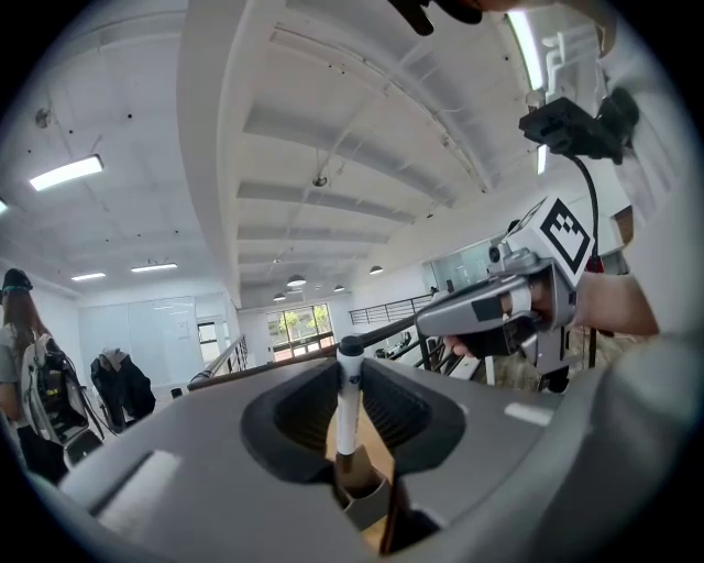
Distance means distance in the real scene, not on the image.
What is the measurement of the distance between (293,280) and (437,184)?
4436 millimetres

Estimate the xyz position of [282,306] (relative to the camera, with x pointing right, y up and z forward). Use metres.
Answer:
(-2.739, -0.969, 6.276)

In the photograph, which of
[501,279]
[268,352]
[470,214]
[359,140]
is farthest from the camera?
[268,352]

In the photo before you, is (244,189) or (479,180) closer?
(244,189)

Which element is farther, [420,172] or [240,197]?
[420,172]

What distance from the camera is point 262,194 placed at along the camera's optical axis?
2.72 meters

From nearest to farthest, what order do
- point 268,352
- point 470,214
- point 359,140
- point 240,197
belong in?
point 359,140, point 240,197, point 470,214, point 268,352

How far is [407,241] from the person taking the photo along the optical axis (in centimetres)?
576.5

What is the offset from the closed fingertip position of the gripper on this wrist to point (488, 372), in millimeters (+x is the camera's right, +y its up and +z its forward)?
(1196, -739, 988)

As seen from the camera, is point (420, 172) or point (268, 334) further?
point (268, 334)

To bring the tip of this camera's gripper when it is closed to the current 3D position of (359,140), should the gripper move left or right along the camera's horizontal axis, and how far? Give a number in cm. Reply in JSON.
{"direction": "right", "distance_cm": 11.6}

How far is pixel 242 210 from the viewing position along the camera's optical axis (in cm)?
303.8

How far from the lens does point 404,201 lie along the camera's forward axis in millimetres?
4280

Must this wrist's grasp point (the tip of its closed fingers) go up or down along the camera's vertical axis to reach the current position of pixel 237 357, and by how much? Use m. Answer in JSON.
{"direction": "down", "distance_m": 1.233}

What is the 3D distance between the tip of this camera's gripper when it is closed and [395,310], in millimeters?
6598

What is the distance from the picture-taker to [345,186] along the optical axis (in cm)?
325.0

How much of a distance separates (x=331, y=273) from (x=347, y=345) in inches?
277.39

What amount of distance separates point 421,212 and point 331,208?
3.25 m

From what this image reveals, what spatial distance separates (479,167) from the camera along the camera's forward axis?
263.6 cm

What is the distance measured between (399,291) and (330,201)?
421.6cm

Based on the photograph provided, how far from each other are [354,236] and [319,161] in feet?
10.44

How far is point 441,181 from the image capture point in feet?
11.54

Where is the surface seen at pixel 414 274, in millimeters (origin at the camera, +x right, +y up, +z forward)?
(2311, 278, 5862)

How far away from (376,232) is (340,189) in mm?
2780

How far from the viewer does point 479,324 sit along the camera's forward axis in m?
0.12

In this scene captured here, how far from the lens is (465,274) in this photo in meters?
5.54

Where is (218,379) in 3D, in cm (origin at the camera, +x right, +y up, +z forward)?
(-56.0, -41.5, 52.9)
